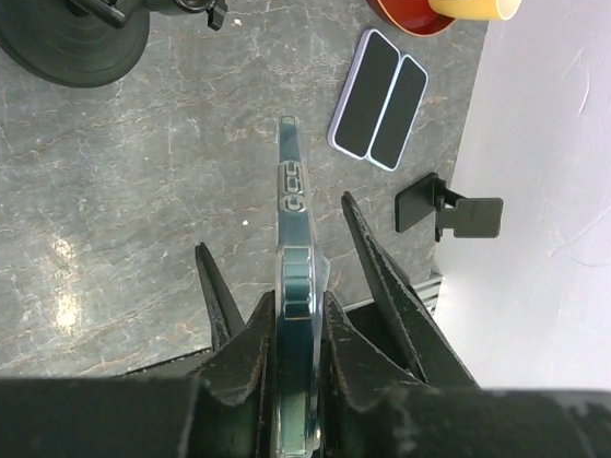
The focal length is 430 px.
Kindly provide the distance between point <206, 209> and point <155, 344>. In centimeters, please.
Around 15.2 centimetres.
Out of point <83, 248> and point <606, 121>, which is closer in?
Point <83, 248>, I think.
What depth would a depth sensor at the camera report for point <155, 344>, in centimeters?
Roughly 44.6 centimetres from the viewpoint.
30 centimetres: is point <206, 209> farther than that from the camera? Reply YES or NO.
YES
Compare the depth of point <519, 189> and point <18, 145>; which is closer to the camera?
Point <18, 145>.
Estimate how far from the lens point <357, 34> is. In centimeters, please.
52.0 centimetres or so.
